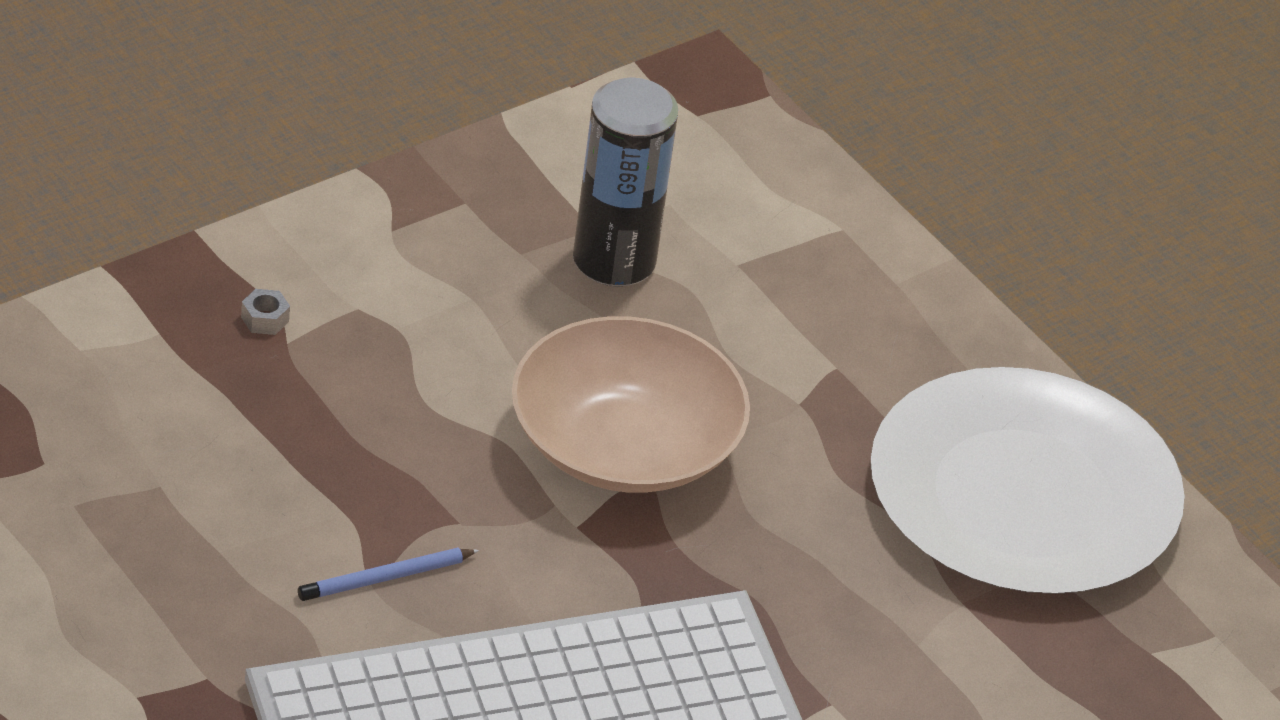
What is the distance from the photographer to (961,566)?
273.0cm

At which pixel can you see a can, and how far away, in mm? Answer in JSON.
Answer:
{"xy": [625, 181], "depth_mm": 2833}

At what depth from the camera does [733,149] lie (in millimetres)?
3006

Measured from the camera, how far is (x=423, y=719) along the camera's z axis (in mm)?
2598

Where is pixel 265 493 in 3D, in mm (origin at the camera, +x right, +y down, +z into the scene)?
(-222, 79, 2737)

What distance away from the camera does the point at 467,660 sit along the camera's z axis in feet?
8.642

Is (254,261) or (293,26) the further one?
(293,26)

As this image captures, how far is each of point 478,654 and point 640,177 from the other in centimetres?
35.3

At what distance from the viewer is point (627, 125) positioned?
2.807 meters

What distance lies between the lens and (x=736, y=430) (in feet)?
9.100

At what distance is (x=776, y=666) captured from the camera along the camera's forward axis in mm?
2660

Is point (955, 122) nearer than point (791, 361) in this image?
No

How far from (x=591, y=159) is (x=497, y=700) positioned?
39.1cm

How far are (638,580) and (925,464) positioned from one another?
0.205m

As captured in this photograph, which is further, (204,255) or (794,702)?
(204,255)

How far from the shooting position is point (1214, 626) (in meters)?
2.739

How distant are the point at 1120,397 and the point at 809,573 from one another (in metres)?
1.476

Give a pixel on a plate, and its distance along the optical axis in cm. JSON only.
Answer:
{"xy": [1027, 479], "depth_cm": 280.7}

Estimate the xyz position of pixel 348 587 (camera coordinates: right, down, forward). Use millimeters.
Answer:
(-169, 132, 2682)
